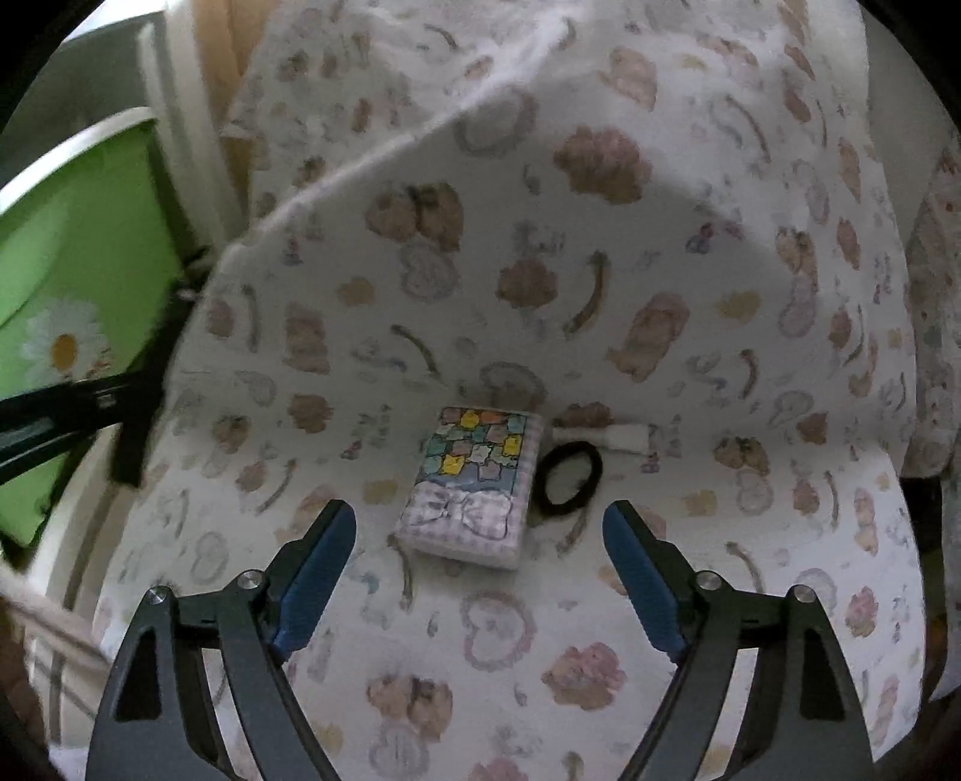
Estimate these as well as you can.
Q: Am I right that the pastel tissue pack is wider than 9 cm? Reply YES or NO.
A: NO.
Q: When you look at this picture and think about how far things are from the camera, which would you say is nearer, the pastel tissue pack or the small white scrap?
A: pastel tissue pack
Q: I'm wondering how far the small white scrap at (607, 434) is from the pastel tissue pack at (475, 484). (in centimeters) Just the number.
A: 7.9
